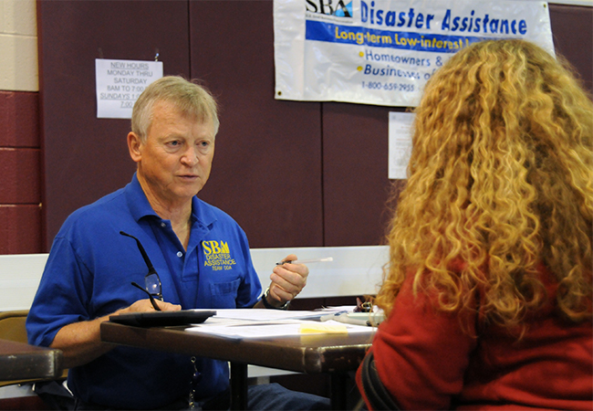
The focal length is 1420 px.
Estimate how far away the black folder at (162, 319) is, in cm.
376.4
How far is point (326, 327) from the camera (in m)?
3.44
